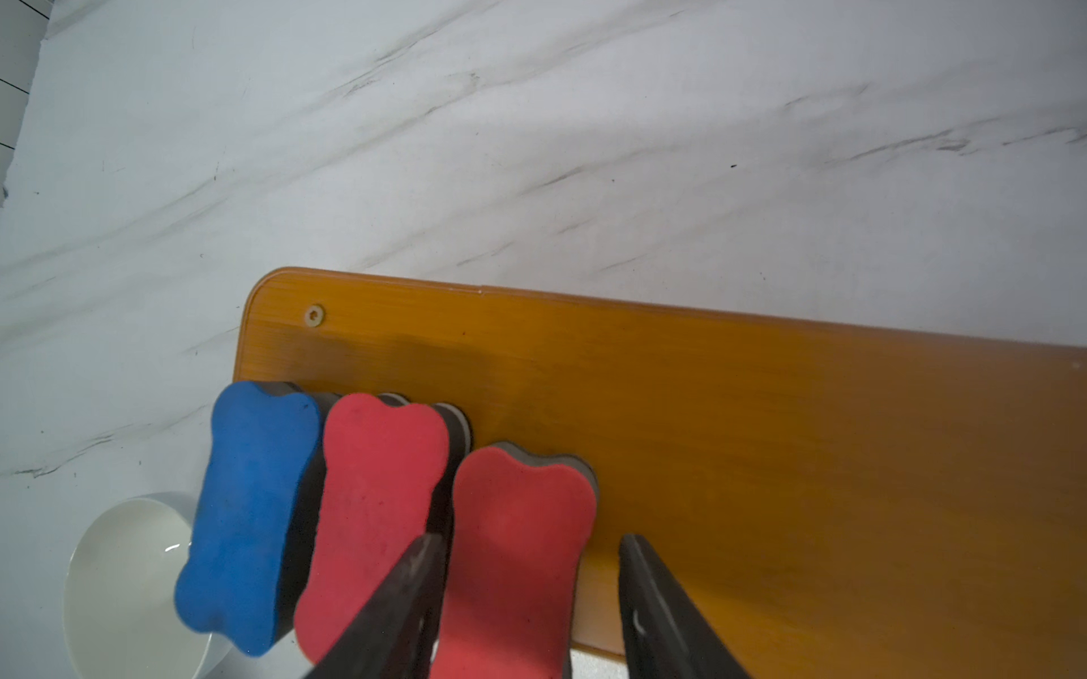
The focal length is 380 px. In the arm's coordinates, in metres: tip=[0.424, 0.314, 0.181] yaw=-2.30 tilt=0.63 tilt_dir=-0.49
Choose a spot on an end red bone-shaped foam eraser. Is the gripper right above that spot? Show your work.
End red bone-shaped foam eraser: at (518, 517)
Spot straight below the gripper: (533, 553)
Error right in the image ≈ -0.003 m
Error up in the image ≈ 0.008 m
Image right, in the arm's axes = (cos(yaw), sin(yaw)) = (cos(-2.30), sin(-2.30)) = (-0.666, -0.746)
Image up, in the arm's axes = (-sin(yaw), cos(yaw)) = (0.746, -0.666)
Move = error right × image right + error up × image up = -0.003 × (-0.666, -0.746) + 0.008 × (0.746, -0.666) = (0.008, -0.003) m
Target = tip + move = (0.424, 0.314) + (0.008, -0.003) = (0.432, 0.311) m
Length of the move = √(0.008² + (-0.003)²) = 0.009 m
Lined up (within 0.02 m)? 0.009 < 0.02, so yes
